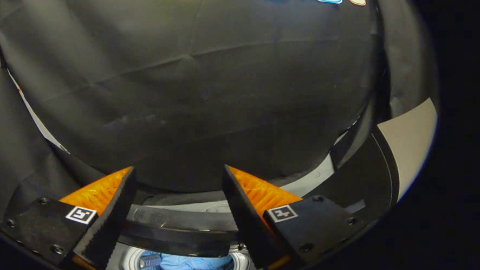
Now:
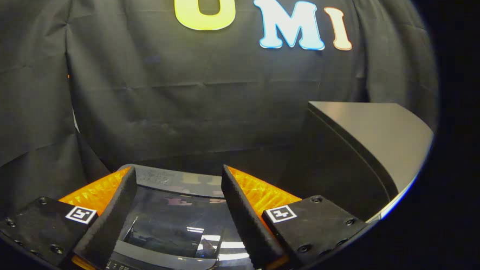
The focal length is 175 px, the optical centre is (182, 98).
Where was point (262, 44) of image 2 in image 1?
out of view
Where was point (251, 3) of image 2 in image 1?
out of view
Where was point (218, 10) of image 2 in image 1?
out of view
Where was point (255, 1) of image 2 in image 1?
out of view
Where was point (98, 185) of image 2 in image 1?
on the gripper
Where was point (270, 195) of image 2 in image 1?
on the gripper
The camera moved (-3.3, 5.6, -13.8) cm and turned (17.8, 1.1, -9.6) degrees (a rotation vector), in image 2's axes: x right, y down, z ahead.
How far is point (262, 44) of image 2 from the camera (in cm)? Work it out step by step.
In image 1: out of view, so can't triangulate
Estimated depth ≈ 64.7 cm
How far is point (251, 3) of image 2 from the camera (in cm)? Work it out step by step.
In image 1: out of view, so can't triangulate
Estimated depth ≈ 60.6 cm
